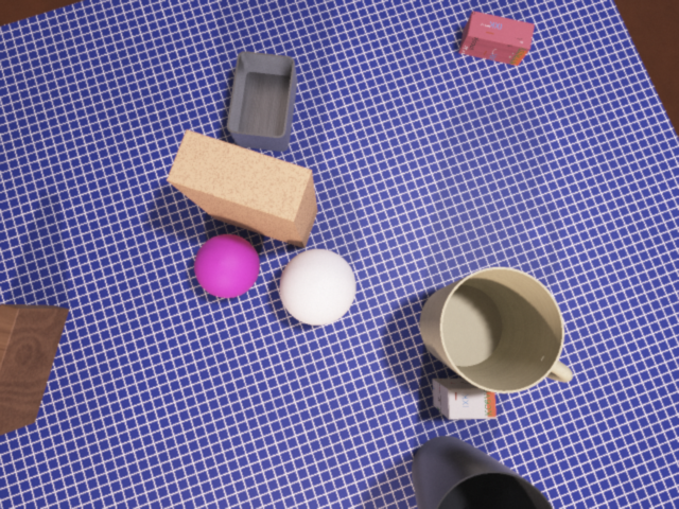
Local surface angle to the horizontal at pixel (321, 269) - 23°
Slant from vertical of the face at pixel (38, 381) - 0°
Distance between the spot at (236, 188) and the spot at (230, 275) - 3.8 inches
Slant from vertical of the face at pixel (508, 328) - 3°
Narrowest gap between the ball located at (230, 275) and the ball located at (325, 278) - 0.9 inches
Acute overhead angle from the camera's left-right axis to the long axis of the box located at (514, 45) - 13°
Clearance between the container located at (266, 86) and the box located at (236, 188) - 1.5 inches
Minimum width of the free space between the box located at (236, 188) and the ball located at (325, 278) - 0.3 inches
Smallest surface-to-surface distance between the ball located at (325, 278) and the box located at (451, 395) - 4.0 inches
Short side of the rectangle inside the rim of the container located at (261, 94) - 2.0 inches
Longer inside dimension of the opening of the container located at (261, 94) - 3.0 inches
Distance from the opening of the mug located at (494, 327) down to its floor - 3.9 inches
